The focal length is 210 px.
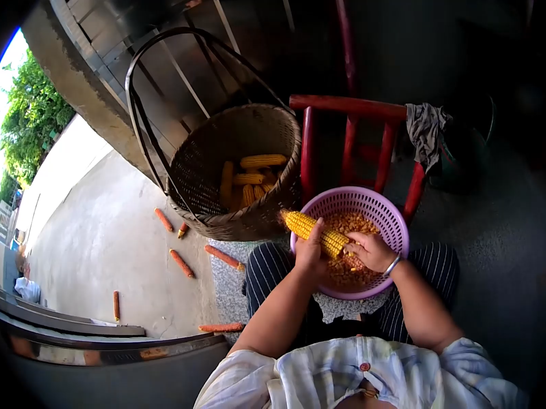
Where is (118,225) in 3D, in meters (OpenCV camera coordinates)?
(-1.116, 0.156, 1.211)

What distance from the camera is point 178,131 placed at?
801mm

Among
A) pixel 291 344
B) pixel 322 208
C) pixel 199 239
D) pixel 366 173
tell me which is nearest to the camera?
pixel 291 344

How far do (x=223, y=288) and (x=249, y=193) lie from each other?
0.44 meters

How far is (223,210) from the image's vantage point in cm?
97.4

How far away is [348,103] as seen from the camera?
0.40 meters

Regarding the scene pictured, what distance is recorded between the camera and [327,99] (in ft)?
1.37

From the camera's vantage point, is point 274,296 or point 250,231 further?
point 250,231

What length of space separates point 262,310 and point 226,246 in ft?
2.07

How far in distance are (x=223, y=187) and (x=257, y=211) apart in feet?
1.50

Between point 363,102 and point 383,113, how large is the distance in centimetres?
5.2

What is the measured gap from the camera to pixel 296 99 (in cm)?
43.6

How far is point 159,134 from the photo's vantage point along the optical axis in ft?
2.48

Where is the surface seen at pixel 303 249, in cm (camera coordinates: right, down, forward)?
(6.0, 8.8, 40.3)

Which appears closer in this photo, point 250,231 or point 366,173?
point 366,173

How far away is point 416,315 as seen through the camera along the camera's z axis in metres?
0.26

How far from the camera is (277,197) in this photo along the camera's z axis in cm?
54.7

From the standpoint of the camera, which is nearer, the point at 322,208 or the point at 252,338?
the point at 252,338

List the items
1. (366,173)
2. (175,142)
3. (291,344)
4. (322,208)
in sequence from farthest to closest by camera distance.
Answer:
(175,142) → (322,208) → (366,173) → (291,344)

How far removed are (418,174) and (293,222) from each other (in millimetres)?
321

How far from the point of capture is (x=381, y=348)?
0.20 meters

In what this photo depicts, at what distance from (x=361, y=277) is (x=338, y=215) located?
7.64 inches

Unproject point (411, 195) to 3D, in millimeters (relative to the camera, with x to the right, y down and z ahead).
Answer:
(346, -20, 444)
